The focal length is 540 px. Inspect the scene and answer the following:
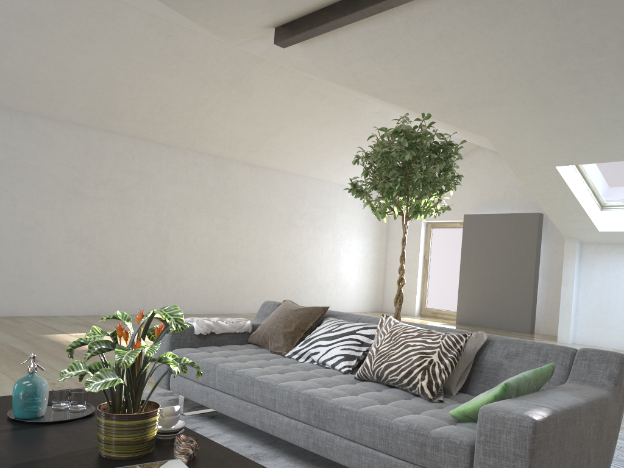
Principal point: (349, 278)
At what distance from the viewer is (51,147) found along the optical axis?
7576 mm

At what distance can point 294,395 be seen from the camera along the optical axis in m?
2.47

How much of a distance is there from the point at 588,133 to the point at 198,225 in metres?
6.21

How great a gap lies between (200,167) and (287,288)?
2.92 meters

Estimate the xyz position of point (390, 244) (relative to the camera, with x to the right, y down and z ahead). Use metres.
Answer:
(0.97, -0.83, 12.82)

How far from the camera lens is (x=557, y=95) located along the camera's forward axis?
5793 mm

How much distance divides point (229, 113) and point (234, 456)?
290 inches

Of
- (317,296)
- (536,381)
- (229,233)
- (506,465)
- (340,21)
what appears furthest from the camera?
(317,296)

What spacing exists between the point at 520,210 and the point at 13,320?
8.68m

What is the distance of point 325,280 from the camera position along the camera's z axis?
11.5m

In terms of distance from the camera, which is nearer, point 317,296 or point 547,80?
point 547,80

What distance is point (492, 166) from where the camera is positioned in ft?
36.2

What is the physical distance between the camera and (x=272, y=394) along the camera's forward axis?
8.48ft

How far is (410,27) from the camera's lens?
5565mm

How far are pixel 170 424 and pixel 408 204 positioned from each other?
2.19 meters

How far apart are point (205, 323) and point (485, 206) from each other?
8684 mm

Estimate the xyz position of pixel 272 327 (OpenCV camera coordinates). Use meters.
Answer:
(-0.49, 0.31, 3.47)

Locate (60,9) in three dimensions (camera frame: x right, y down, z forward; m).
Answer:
(-3.10, -2.89, 5.80)

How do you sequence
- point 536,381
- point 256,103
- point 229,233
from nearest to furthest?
point 536,381 < point 256,103 < point 229,233

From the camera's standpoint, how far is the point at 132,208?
8452 mm

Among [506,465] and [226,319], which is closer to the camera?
[506,465]

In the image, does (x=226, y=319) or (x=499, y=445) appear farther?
(x=226, y=319)

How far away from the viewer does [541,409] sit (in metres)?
1.81
